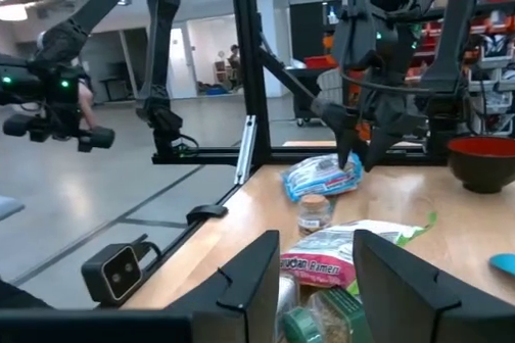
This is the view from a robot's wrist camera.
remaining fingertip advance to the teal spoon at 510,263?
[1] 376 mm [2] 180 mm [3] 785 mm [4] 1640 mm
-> 2
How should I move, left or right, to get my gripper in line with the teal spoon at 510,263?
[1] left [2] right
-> 2
